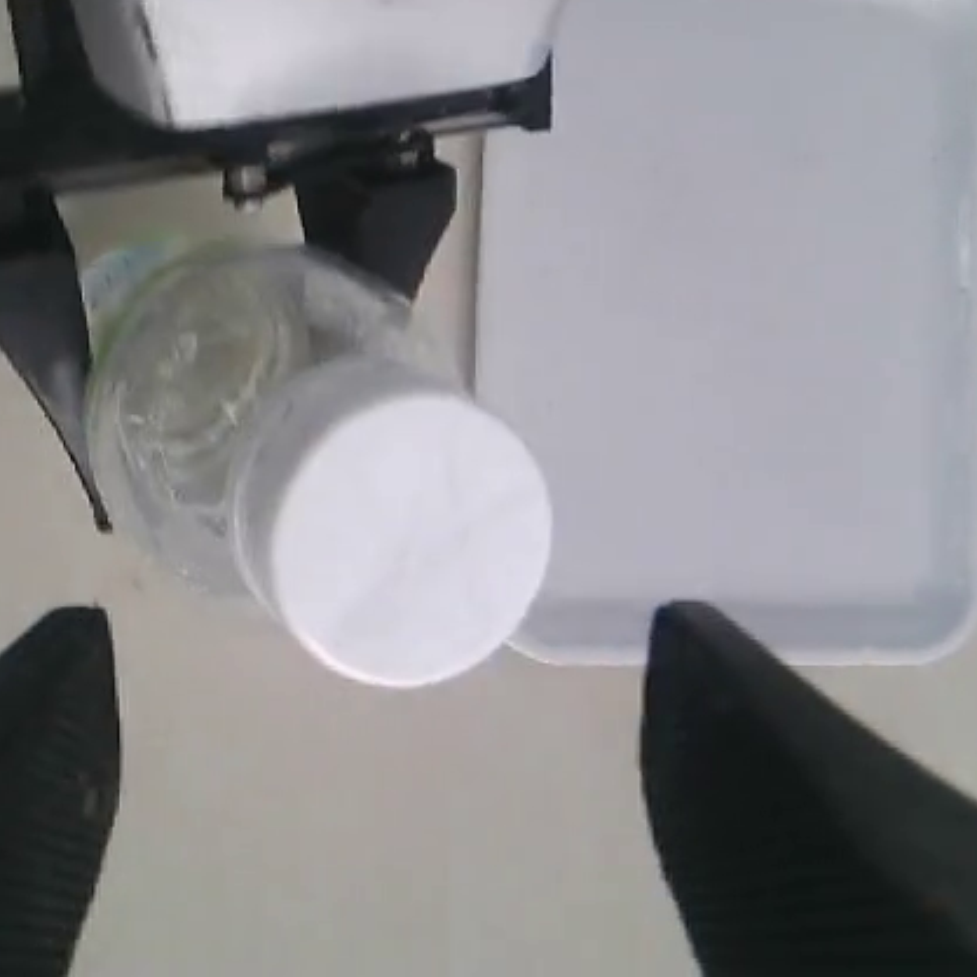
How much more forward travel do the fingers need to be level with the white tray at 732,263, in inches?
12.0 in.
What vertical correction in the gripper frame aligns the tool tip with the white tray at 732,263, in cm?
3.7 cm down.
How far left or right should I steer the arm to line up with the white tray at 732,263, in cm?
13.2 cm right.
